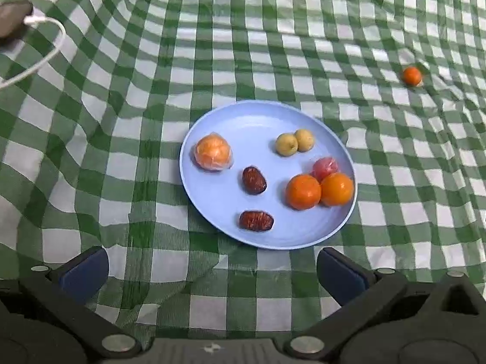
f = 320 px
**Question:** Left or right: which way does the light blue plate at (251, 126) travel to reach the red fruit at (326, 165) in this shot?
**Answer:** right

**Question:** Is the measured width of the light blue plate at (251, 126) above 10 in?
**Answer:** no

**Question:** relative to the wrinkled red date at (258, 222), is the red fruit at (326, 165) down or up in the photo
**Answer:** up

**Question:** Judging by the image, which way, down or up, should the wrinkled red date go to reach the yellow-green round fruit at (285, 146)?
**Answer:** up

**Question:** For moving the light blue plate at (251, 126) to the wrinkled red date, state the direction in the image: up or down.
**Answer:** down

